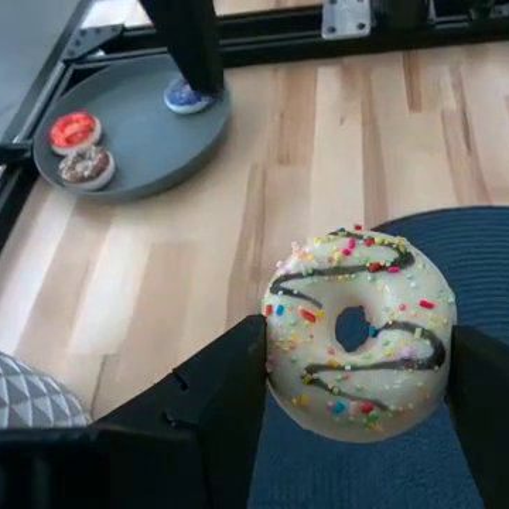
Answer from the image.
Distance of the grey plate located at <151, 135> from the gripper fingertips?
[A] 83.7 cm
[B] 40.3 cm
[B] 40.3 cm
